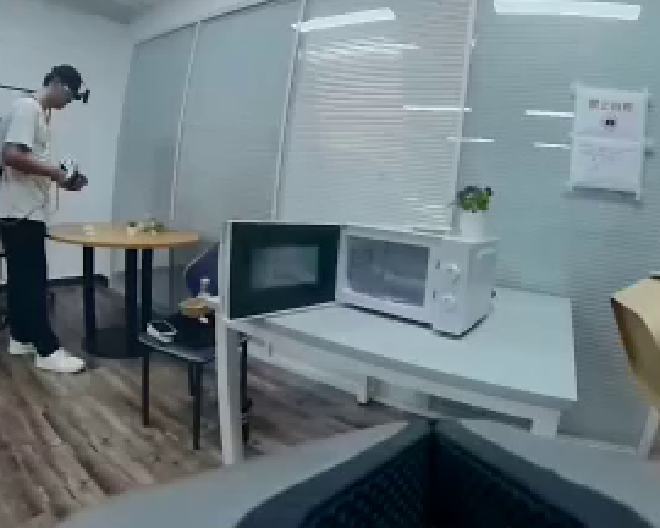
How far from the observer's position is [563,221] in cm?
138.6

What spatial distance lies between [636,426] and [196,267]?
2280 millimetres

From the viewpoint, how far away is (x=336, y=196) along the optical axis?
6.727ft

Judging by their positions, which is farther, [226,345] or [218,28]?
[218,28]

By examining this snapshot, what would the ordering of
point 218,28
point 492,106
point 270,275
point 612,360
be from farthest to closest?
point 218,28
point 492,106
point 612,360
point 270,275

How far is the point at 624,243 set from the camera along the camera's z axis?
1239 millimetres

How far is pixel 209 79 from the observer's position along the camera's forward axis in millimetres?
2645

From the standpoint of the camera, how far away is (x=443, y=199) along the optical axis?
5.571 ft

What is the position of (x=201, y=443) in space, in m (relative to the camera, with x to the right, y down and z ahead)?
(-0.598, 0.792, 1.612)

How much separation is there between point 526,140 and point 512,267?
601mm

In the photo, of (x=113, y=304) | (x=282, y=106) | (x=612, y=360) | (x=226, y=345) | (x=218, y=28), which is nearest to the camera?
(x=226, y=345)

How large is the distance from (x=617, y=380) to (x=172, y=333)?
6.476 feet

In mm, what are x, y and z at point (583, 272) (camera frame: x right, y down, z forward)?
(1089, 50, 1354)

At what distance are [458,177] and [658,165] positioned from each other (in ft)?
3.054

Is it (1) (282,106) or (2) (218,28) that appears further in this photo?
(2) (218,28)

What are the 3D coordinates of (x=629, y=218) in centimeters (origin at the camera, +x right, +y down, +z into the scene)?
(125.4, -18.7, 121.8)

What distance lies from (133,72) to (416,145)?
3.096m

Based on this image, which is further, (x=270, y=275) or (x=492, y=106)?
(x=492, y=106)

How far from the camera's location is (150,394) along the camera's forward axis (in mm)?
1965

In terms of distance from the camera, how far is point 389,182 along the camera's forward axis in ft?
6.094

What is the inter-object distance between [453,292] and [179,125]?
2719 millimetres

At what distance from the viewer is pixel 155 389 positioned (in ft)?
6.632

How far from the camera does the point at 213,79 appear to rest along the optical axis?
2.615 metres
